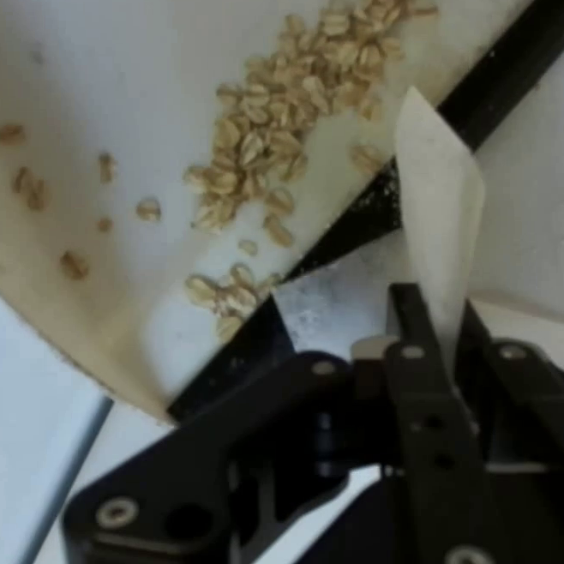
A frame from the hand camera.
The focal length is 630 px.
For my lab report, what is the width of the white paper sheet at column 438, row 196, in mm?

19 millimeters

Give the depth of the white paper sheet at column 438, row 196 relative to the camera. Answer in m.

0.160 meters

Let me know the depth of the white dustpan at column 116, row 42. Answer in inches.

7.5 inches

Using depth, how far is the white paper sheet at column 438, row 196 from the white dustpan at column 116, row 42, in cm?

10.8 centimeters

